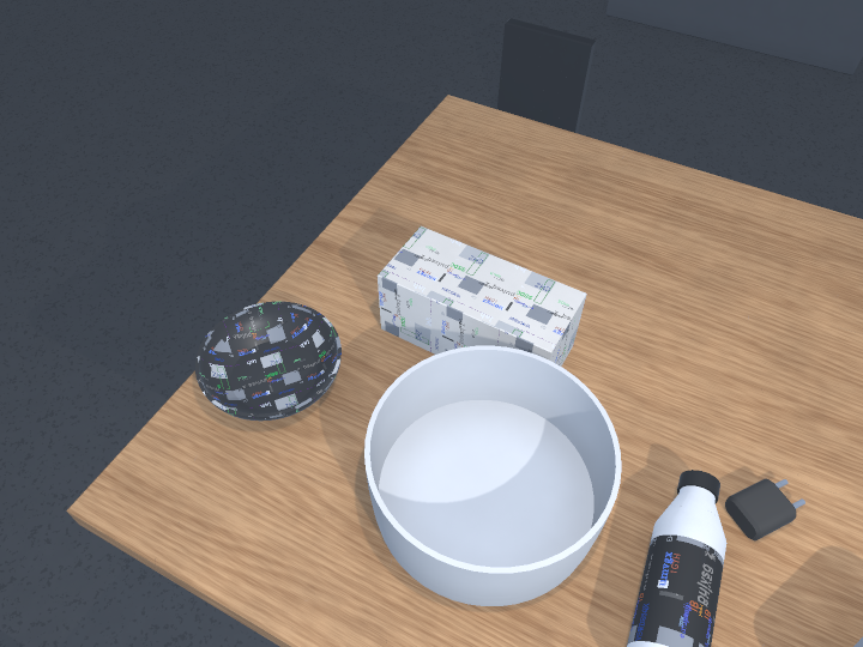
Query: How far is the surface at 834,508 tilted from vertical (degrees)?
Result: 90
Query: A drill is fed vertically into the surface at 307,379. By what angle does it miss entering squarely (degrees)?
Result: 1
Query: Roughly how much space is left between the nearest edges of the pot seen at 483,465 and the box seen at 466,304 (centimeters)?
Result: 0.7
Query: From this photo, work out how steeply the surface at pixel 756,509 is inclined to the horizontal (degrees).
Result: 0
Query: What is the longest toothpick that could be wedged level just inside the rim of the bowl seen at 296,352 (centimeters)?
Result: 12.0
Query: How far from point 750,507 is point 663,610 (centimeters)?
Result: 12.9
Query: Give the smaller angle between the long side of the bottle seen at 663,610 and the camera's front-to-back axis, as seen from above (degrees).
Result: 22
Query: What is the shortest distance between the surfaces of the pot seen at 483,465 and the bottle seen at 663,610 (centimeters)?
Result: 3.6
